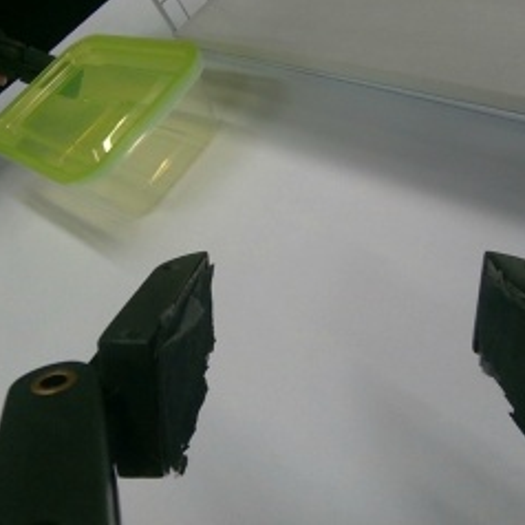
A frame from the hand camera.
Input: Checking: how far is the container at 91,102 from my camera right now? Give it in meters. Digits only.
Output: 0.300
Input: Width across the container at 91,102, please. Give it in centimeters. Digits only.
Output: 11.1
